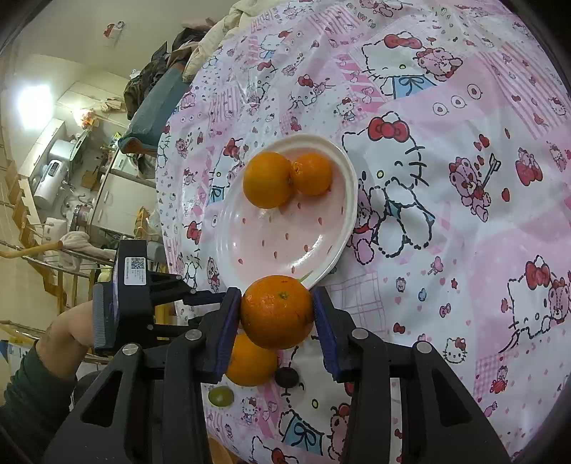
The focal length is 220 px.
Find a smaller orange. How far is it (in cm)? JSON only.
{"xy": [312, 174], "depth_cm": 20.4}
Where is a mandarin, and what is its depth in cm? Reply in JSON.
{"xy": [276, 308], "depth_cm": 10.1}
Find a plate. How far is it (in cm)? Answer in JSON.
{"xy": [298, 239], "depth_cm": 23.4}
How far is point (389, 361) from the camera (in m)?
0.06
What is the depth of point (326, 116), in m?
0.23
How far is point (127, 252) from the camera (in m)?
0.16
